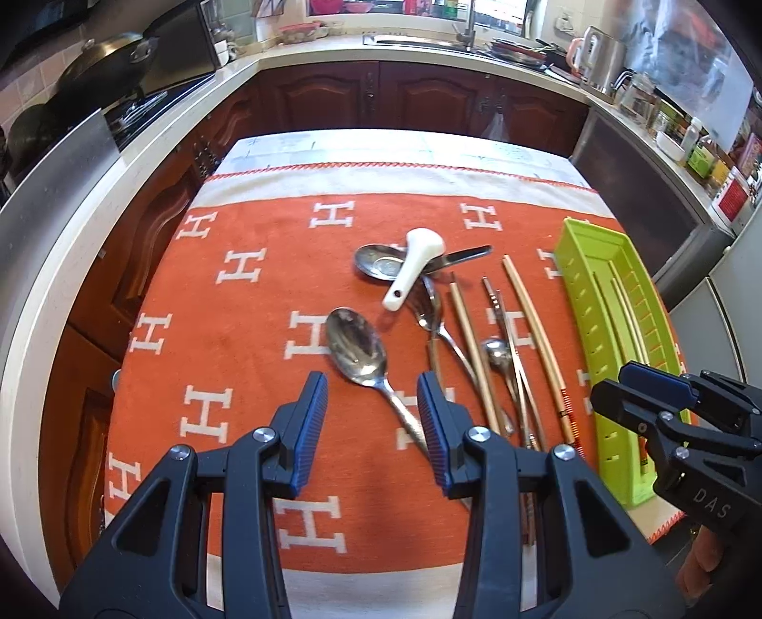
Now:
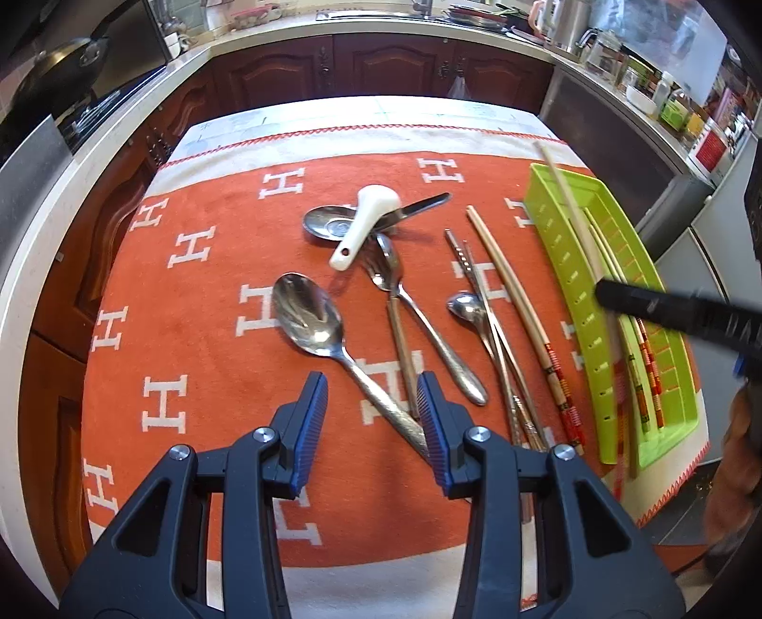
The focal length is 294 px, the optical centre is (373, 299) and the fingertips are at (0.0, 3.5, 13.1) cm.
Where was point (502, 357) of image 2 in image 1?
[523, 399]
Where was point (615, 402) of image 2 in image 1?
[617, 445]
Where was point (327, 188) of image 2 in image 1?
[375, 225]
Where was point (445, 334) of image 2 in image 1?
[475, 373]
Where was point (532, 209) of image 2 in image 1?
[561, 261]
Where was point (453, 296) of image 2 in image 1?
[485, 340]
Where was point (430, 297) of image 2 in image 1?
[466, 339]
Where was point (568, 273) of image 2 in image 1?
[589, 326]
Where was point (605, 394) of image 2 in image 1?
[609, 437]
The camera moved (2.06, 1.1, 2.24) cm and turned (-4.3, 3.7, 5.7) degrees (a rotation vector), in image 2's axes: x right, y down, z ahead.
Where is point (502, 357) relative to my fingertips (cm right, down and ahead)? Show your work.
Match in image 1: (523, 399)
Lens distortion: too large to triangulate
Depth by eye ≈ 19.3 cm
Right of the camera ≈ 9.3 cm
Down from the camera ≈ 4.1 cm
From the fingertips = (right, down, depth) − fingertips = (9.3, 4.1, 19.3) − (0.0, 3.5, 13.1) = (9.3, 0.6, 6.2) cm
Would the fingertips close on that exact spot? no
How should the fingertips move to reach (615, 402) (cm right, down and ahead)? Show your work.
Match in image 1: (617, 445)
Lens distortion: too large to triangulate
Depth by eye ≈ 15.0 cm
Right of the camera ≈ 17.7 cm
Down from the camera ≈ 7.6 cm
From the fingertips = (right, down, depth) − fingertips = (17.7, 7.6, 15.0) − (0.0, 3.5, 13.1) = (17.7, 4.1, 1.9) cm
Would the fingertips close on that exact spot? no
